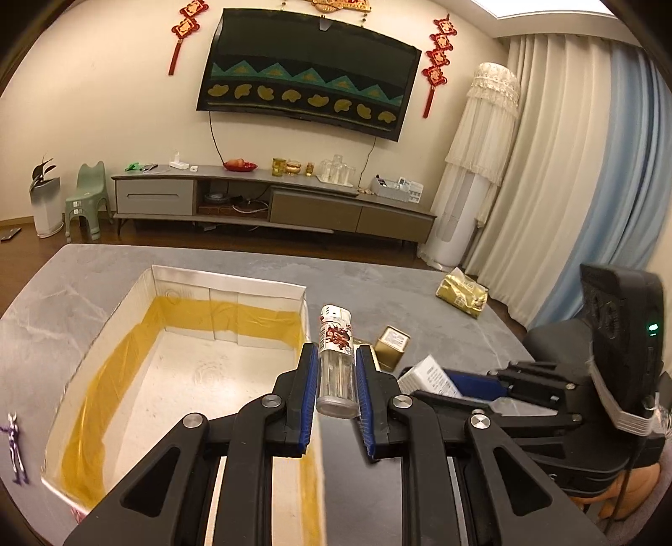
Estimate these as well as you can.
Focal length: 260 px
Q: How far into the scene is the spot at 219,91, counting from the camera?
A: It's about 113.1 cm away.
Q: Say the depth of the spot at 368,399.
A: It's 8.0 cm away.
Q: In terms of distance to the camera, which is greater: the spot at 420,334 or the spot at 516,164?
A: The spot at 516,164 is the more distant one.
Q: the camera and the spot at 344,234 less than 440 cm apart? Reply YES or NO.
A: YES.
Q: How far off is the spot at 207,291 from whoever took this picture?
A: Close to 30.6 cm.
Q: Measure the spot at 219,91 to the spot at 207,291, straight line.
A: ~155.1 cm
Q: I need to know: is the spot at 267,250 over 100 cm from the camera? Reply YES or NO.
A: YES.
